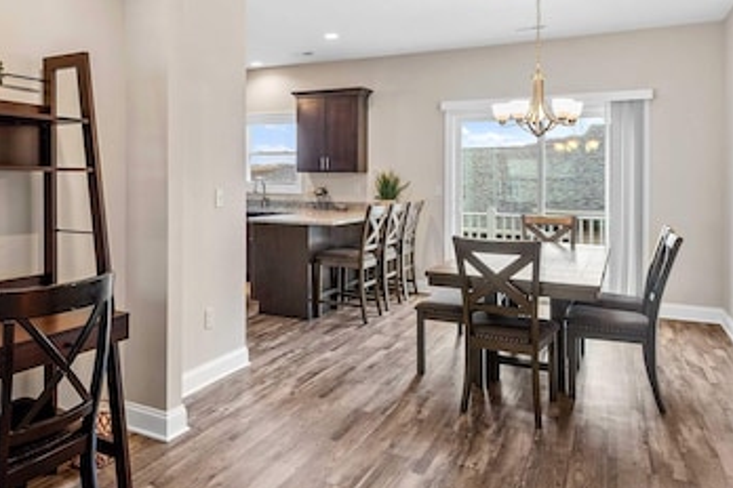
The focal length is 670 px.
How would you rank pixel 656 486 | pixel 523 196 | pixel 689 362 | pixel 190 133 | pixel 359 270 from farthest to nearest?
pixel 523 196
pixel 359 270
pixel 689 362
pixel 190 133
pixel 656 486

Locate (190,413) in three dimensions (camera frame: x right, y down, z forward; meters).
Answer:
(-0.99, 0.95, 3.58)

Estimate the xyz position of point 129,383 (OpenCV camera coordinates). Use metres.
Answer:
(-1.23, 0.73, 3.30)

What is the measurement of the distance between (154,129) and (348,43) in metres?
4.07

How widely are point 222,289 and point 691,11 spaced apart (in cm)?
452

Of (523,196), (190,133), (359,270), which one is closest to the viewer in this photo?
(190,133)

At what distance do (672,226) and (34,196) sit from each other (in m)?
5.67

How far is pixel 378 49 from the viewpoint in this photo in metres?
7.25

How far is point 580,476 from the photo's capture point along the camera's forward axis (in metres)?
2.95

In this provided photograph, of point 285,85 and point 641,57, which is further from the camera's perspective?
point 285,85

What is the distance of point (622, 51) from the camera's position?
6659mm

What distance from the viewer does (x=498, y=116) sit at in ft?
17.3

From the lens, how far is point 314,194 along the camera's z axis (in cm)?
810

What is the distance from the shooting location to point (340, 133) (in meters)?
7.73

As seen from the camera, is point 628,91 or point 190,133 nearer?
point 190,133

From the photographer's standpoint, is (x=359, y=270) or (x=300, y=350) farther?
(x=359, y=270)

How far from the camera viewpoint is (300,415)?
3.61 metres

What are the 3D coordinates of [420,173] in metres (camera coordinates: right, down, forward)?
(0.56, -0.76, 7.57)

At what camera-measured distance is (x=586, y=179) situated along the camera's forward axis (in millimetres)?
7103

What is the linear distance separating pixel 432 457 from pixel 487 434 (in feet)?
1.45

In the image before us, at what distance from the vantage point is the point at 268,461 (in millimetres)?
2989

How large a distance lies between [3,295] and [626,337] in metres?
3.23

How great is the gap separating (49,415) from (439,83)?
6072 mm
